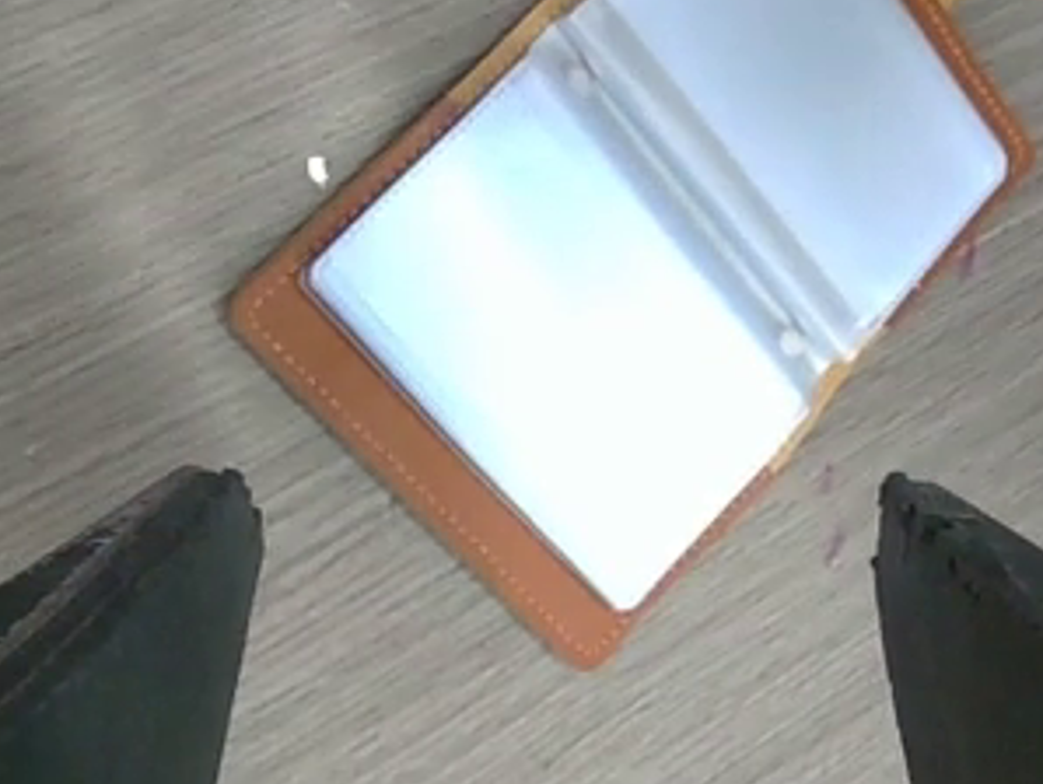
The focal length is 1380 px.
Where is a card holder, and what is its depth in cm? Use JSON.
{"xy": [582, 302], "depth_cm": 26.5}
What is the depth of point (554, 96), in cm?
26.0
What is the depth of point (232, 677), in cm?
14.4
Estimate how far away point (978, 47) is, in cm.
31.1
